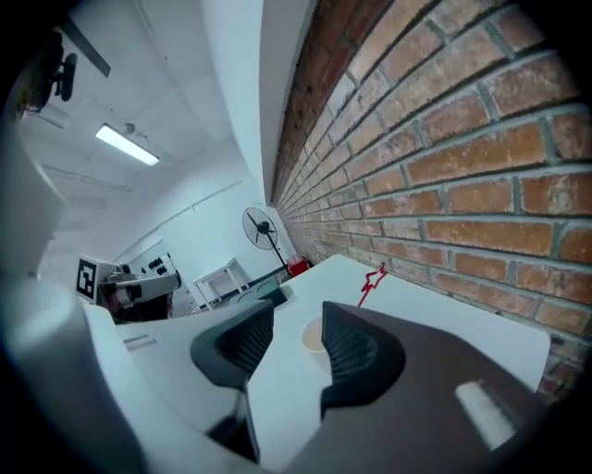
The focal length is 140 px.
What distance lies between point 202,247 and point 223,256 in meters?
0.510

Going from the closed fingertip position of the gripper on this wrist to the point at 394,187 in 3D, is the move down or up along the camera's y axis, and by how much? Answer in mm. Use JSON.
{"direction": "up", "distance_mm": 155}

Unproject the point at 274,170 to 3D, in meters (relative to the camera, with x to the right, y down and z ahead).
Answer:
(-0.196, -0.542, 1.118)

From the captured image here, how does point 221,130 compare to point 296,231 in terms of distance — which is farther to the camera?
point 221,130

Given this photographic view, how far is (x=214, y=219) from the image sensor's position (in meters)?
2.633

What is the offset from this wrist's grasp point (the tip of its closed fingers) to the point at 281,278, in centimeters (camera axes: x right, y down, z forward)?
(-31.5, 84.3, 267.0)

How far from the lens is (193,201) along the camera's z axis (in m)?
2.501

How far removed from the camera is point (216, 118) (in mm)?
1797

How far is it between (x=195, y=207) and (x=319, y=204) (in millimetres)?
2936

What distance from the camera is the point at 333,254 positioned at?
2.659 feet

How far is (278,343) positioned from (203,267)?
3086 millimetres

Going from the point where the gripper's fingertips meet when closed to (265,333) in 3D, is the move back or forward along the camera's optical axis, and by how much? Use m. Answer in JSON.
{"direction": "back", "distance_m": 0.022}

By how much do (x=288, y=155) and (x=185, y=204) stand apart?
2.899 m

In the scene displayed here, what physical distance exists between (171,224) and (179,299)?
1.857 m

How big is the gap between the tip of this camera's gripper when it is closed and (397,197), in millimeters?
306

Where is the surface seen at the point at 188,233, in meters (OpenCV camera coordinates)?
(-2.331, -0.016, 2.542)

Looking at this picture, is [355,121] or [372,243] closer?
[355,121]

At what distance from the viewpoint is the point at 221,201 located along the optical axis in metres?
2.626

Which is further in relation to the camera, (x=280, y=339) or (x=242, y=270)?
(x=242, y=270)

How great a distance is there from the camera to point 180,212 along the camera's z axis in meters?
2.459

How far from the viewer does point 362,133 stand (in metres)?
0.262

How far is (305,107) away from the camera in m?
0.377

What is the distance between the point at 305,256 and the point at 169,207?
3.072 metres

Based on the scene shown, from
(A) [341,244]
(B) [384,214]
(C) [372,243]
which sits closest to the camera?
(B) [384,214]

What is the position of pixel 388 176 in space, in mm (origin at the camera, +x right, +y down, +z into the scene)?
(198, -126, 258)

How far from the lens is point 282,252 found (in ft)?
9.674

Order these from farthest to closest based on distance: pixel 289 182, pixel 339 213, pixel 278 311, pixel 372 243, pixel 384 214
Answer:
pixel 289 182, pixel 339 213, pixel 278 311, pixel 372 243, pixel 384 214
